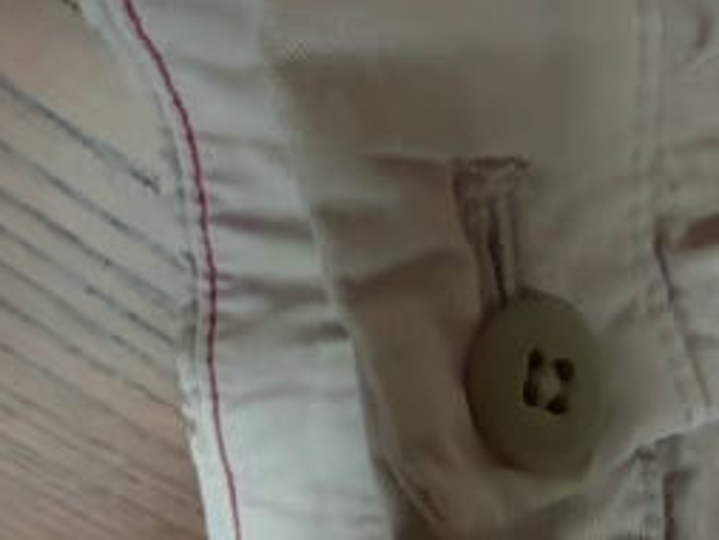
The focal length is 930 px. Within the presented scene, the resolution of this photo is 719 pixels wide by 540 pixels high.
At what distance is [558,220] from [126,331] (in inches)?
3.06

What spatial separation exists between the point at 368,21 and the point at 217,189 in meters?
0.034

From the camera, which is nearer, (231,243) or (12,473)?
(231,243)

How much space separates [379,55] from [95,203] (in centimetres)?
5.5

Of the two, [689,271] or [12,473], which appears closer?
[689,271]

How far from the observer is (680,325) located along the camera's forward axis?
0.141m

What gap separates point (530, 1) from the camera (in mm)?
122

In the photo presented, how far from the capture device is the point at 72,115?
0.142m

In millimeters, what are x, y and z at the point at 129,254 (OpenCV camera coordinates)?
(-37, -3, 155)

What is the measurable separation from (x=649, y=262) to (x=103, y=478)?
0.114 metres

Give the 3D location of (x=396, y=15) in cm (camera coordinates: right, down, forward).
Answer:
(0.5, -3.4, 12.2)

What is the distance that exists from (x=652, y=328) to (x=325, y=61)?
0.211 feet

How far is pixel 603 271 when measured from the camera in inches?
5.39

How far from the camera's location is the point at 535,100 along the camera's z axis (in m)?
0.127

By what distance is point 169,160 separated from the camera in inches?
5.61

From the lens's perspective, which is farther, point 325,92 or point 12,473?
point 12,473

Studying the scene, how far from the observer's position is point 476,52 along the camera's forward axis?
4.89 inches

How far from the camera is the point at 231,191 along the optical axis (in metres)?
0.138

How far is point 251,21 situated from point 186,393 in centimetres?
6.8

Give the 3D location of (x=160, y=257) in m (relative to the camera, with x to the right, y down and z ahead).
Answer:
(-0.032, -0.002, 0.154)

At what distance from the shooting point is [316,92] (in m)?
0.125
